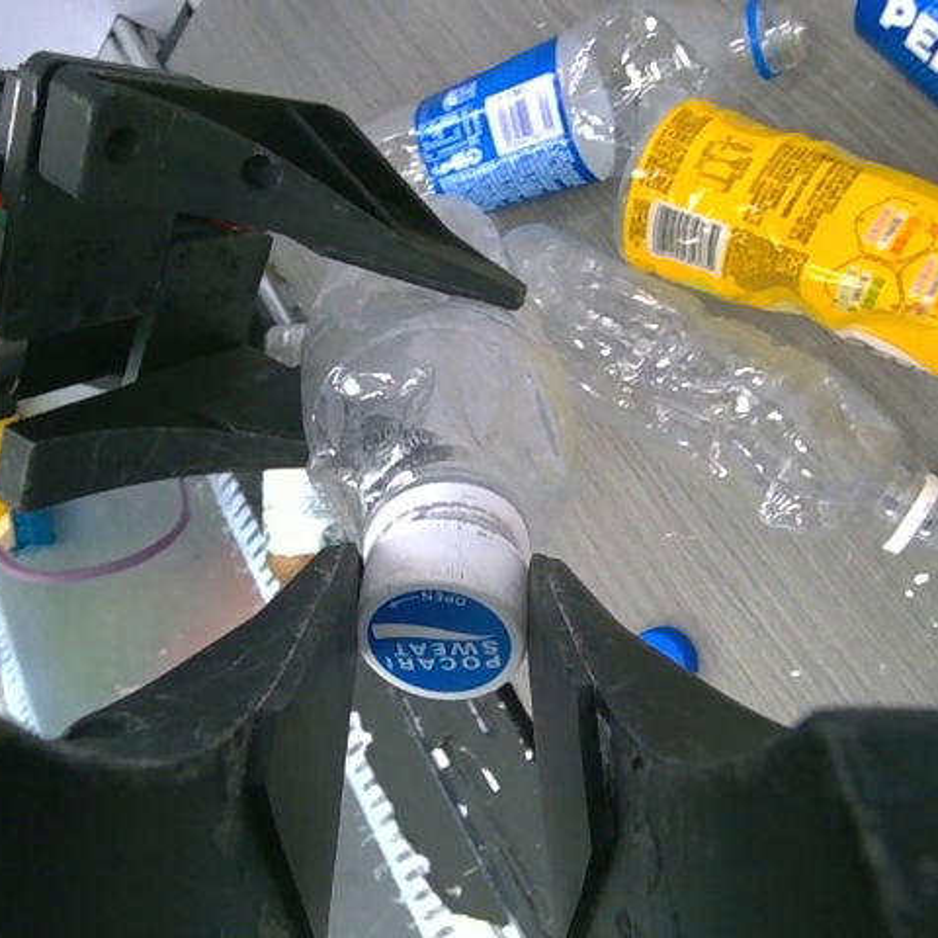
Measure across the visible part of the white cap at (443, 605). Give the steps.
Actual size: about 3.6 cm
Endpoints: (440, 698), (447, 483)
Size in the image = sqrt((447 - 440)^2 + (698 - 483)^2) = 215 px
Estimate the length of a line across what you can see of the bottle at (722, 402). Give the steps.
Actual size: about 5.2 cm
Endpoints: (689, 453), (767, 336)
Size in the image = sqrt((767 - 689)^2 + (453 - 336)^2) = 141 px
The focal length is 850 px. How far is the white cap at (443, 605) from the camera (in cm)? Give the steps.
Depth = focal length * actual size / size in the image = 850 * 3.6 / 215 = 14.2 cm
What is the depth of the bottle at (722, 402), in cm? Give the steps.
Depth = focal length * actual size / size in the image = 850 * 5.2 / 141 = 31.3 cm
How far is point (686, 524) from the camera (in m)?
0.374
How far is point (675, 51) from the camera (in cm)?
33.0
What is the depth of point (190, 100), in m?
0.182
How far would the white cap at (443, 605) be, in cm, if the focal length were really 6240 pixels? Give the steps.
Depth = focal length * actual size / size in the image = 6240 * 3.6 / 215 = 104.5 cm
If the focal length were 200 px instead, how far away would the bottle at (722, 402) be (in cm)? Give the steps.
Depth = focal length * actual size / size in the image = 200 * 5.2 / 141 = 7.4 cm
